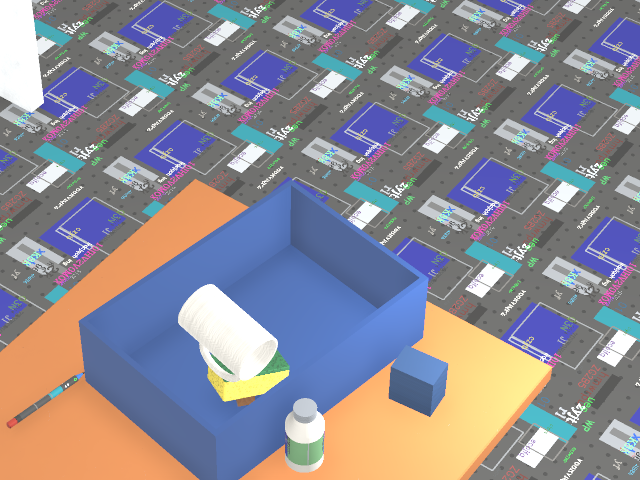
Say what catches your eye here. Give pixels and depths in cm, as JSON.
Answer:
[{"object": "pen", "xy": [43, 400], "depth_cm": 232.2}, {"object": "block", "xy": [418, 380], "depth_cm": 228.8}]

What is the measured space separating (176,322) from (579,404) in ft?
3.459

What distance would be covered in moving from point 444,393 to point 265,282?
313 mm

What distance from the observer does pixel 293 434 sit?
87.05 inches

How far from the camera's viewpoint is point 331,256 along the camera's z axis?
247.3 centimetres

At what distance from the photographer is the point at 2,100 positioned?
377.5 cm

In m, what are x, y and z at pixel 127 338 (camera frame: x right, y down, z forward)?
(-0.256, 0.131, 2.361)

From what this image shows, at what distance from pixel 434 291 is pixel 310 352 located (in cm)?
104.3

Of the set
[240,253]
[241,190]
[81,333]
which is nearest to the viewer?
[81,333]

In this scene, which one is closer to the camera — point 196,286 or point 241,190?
point 196,286

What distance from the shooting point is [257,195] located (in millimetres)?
3587

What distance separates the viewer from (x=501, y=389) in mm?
2361

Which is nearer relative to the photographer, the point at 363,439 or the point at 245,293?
the point at 363,439

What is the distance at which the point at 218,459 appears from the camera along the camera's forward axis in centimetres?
218.1

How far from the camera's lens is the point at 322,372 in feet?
7.413

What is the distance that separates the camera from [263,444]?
2247 mm

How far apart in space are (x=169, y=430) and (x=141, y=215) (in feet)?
4.413

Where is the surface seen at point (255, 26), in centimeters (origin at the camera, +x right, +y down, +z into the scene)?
(-14.4, -47.8, 396.5)
